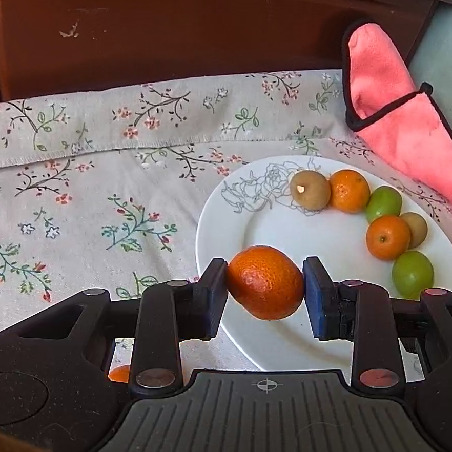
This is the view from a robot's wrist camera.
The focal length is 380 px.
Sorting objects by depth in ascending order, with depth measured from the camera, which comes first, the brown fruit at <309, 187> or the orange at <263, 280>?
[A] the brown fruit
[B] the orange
B
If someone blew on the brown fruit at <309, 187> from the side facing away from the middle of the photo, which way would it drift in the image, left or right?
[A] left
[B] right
A
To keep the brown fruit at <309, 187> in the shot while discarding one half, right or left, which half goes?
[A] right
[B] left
B
